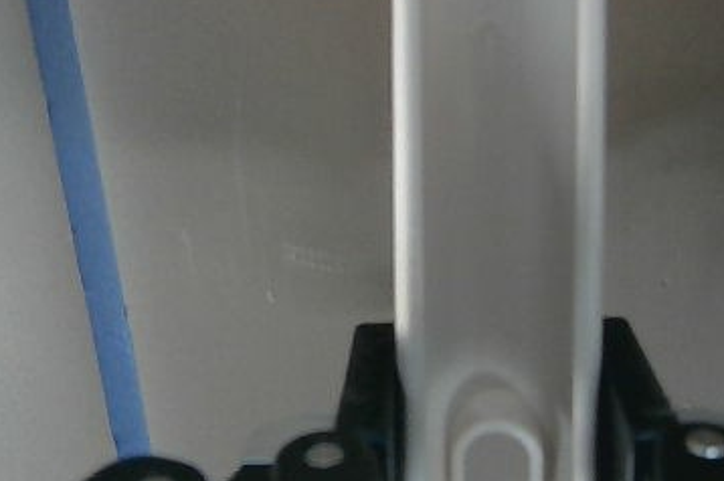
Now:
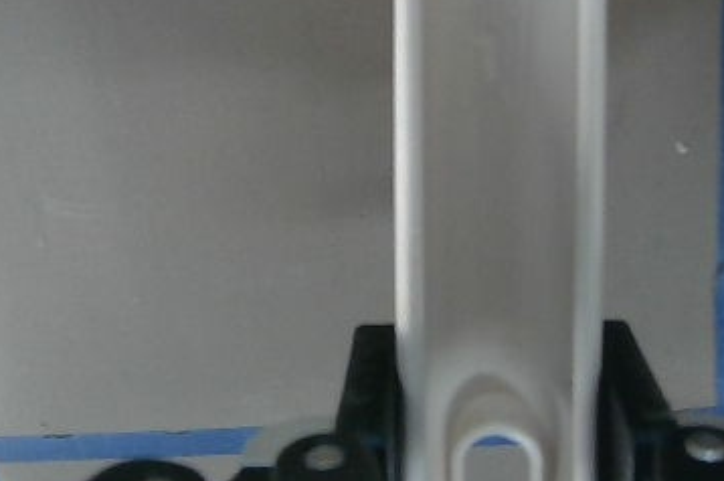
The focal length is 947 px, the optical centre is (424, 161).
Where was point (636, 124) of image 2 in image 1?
out of view
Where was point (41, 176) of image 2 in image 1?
[281, 220]
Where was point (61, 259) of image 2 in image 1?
[289, 316]
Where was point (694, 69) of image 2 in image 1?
out of view
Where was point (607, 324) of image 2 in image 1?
on the gripper
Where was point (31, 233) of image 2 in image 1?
[257, 284]
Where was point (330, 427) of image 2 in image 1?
on the gripper
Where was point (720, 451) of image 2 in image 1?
on the gripper
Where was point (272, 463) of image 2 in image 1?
on the gripper
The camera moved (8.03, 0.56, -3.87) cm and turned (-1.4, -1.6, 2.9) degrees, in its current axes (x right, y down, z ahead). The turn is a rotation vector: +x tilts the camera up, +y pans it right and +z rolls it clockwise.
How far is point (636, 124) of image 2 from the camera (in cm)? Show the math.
In image 1: out of view, so can't triangulate
Estimated depth: about 24.6 cm
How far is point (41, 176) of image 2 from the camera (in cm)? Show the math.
In image 1: (281, 220)
Lens distortion: small
Corrected for the turn = (281, 220) rotated by (1.4, 1.6, -2.9) degrees = (311, 203)
Parallax in x = 311 - 41 = 270 px
Pixels from centre = 311 - 424 = -113 px
Depth = (focal length * move right - pixels from centre * move ahead) / parallax = (947 * 8.03 - (-113) * (-3.87)) / 270 = (7604.41 - 437.31) / 270 = 7167.1 / 270 = 26.5 cm
